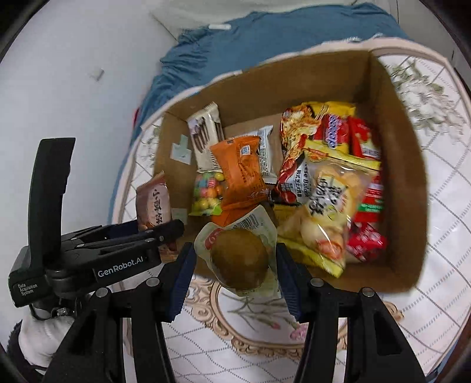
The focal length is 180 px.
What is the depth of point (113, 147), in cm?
72.5
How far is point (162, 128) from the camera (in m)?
0.29
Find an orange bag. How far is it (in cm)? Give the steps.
Location: (236, 156)
Edge pixels: (234, 138), (246, 207)
Apparent size = sqrt((246 - 234)^2 + (207 - 138)^2) = 70 px
Actual size: about 11.0 cm
Distance from the camera = focal length * actual size / apparent size = 180 * 11.0 / 70 = 28.3 cm
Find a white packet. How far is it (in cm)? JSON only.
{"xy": [257, 221], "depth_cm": 13.1}
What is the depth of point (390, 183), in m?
0.18
